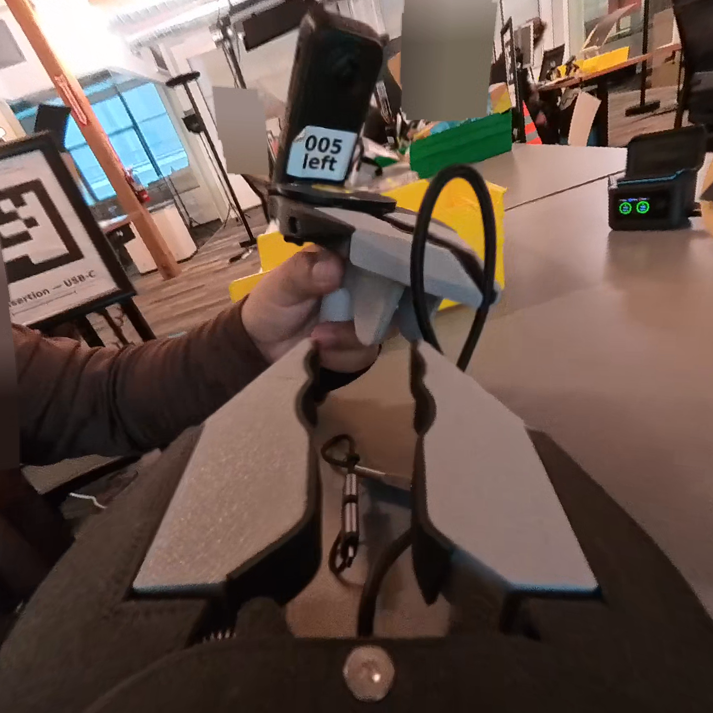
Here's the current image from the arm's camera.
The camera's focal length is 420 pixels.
Q1. Which of the surface at (617, 424) and the surface at (620, 549) is at the greater distance from the camera?
Options: the surface at (617, 424) | the surface at (620, 549)
A1. the surface at (617, 424)

Q2. Please report the distance between the lens and the surface at (47, 375).
Options: 390 mm | 732 mm
A2. 390 mm

Q3. Could you estimate how far the surface at (415, 174) is from the camera?
Options: 718 mm | 1382 mm
A3. 1382 mm

Q4. Need depth of the surface at (328, 406) from the camera.
Options: 107 mm | 58 mm | 198 mm | 367 mm
A4. 367 mm

Q5. how far apart the surface at (620, 549) and the surface at (78, 336)
Options: 137 mm | 266 mm | 514 mm | 997 mm
A5. 997 mm

Q6. Distance of the surface at (17, 154) from the lens?
Options: 755 mm | 1425 mm
A6. 755 mm

Q7. Camera-to-surface at (78, 336) range?
Options: 1244 mm | 862 mm
A7. 862 mm

Q8. Compute the norm of the vector from the surface at (617, 424) to the surface at (415, 174).
Options: 2150 mm | 1289 mm
A8. 1289 mm

